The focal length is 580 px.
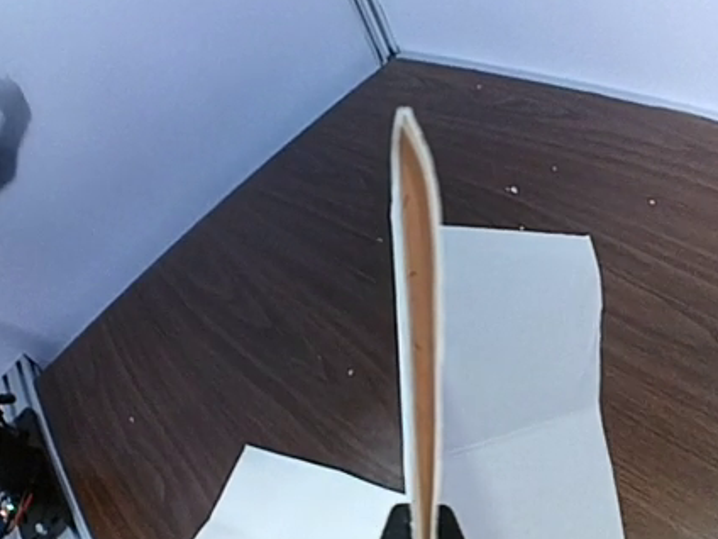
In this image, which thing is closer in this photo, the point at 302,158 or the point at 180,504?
the point at 180,504

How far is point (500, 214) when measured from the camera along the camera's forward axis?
20.95 inches

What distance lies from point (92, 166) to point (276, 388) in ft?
1.30

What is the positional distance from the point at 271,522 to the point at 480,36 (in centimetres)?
62.5

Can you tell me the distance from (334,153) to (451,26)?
245 mm

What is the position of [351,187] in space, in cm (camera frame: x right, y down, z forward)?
(-0.9, -9.4, 65.6)

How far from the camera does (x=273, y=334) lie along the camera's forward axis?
0.55 m

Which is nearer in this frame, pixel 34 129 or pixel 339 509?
pixel 339 509

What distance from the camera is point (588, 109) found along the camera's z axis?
1.909ft

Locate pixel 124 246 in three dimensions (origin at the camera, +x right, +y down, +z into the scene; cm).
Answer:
(-32.0, -2.7, 74.2)

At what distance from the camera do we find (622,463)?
33.6cm

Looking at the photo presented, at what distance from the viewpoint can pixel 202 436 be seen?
0.50m

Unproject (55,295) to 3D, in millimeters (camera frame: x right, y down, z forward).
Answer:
(-408, 41, 701)

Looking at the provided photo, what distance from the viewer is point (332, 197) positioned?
0.66m

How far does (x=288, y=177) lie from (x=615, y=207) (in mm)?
408

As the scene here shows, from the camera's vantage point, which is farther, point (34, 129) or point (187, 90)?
point (187, 90)

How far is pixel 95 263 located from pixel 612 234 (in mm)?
630

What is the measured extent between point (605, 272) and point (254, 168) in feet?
1.80

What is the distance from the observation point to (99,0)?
1.969ft

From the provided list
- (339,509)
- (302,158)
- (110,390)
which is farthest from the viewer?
(302,158)

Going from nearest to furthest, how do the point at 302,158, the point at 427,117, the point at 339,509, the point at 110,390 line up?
the point at 339,509 → the point at 110,390 → the point at 427,117 → the point at 302,158

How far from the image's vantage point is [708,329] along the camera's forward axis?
36.5 cm

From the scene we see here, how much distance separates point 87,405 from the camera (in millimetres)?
592
